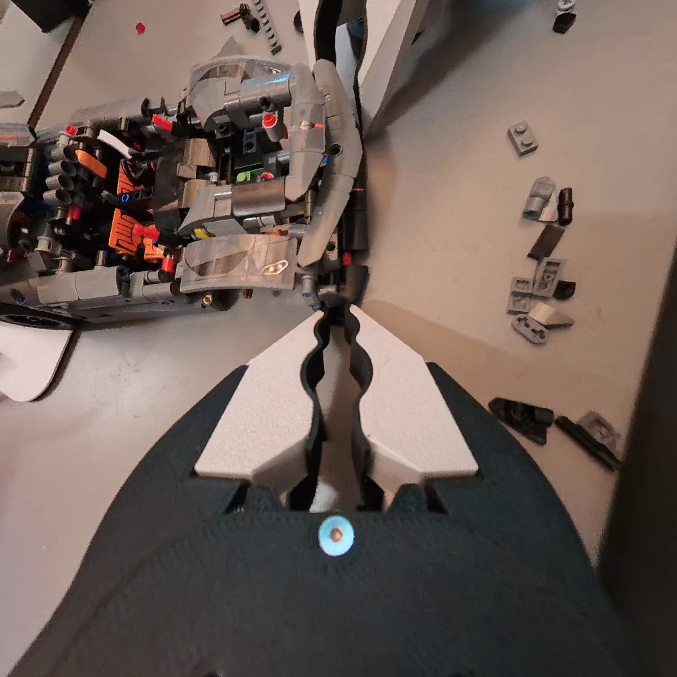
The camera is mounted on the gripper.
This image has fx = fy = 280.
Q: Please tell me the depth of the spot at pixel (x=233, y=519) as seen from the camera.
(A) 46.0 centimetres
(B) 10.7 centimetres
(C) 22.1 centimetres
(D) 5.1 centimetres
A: D
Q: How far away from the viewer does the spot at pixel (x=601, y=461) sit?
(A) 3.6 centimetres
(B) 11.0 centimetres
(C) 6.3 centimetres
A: B
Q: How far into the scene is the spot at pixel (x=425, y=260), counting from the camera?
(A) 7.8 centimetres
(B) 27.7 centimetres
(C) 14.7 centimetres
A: C
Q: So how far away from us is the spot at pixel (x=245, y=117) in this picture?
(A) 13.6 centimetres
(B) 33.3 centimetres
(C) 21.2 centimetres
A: A
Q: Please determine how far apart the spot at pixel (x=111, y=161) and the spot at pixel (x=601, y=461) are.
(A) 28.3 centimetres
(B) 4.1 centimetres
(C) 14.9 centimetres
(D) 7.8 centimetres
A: A
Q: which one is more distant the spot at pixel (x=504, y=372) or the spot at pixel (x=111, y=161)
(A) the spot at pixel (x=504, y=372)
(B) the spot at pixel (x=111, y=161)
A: B
